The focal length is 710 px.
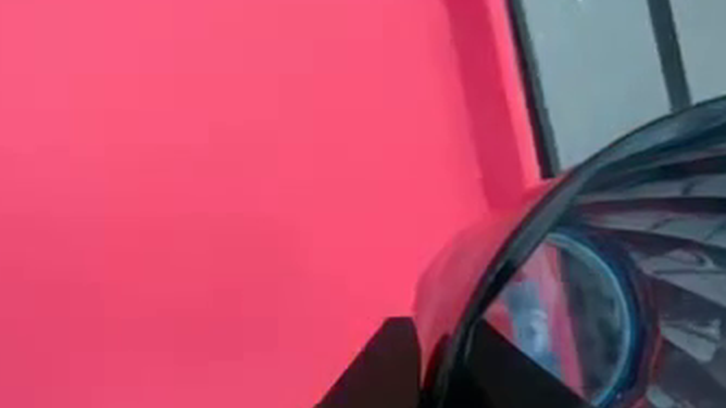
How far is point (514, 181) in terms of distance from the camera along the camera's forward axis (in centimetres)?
34.0

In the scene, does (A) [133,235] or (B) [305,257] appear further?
(B) [305,257]

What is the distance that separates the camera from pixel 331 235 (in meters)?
0.318

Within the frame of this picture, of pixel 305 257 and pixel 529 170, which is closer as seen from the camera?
pixel 305 257

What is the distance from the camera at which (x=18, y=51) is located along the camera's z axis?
0.265 metres

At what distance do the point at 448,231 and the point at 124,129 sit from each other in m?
0.157

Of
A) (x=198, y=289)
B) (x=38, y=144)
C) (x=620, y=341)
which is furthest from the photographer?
(x=198, y=289)

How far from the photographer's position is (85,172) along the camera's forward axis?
0.897 ft

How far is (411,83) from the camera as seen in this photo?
33.7 centimetres

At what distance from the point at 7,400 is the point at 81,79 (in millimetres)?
126

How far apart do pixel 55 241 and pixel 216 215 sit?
0.210ft

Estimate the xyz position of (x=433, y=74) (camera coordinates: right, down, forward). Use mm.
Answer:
(34, -62, 342)

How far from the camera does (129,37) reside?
0.282 metres

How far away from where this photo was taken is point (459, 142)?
0.347 meters

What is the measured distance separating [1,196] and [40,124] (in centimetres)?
3.1

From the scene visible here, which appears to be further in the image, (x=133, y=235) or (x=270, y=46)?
(x=270, y=46)

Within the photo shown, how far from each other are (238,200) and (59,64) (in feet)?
0.289

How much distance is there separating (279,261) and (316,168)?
4.5cm

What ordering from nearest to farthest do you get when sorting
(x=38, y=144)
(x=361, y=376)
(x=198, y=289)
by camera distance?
(x=361, y=376) → (x=38, y=144) → (x=198, y=289)

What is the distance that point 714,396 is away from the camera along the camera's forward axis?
13.9 cm

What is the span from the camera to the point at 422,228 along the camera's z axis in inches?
13.30

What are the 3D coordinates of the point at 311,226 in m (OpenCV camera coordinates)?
(-0.023, 0.010, 0.314)

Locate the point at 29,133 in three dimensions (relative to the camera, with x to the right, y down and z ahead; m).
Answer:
(-0.127, -0.027, 0.265)
